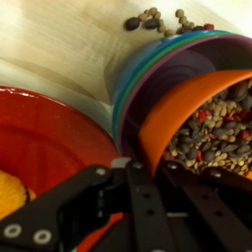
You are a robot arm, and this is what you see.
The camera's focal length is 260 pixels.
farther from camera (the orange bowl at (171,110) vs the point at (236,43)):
point at (236,43)
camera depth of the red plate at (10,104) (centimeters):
17.4
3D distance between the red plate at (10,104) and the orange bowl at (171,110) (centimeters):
11.0
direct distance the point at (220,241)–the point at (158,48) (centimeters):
12.0
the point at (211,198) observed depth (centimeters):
9.9
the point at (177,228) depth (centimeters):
9.1
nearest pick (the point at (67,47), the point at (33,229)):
point at (33,229)
